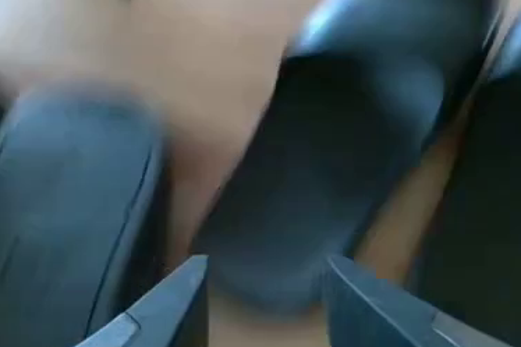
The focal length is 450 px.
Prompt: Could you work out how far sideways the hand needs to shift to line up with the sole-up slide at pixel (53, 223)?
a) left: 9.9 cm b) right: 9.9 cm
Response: a)

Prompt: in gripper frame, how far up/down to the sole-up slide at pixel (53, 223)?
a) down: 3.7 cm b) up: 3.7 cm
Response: a)

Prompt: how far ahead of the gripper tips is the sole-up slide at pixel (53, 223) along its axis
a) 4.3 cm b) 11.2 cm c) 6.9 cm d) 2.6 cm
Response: b)

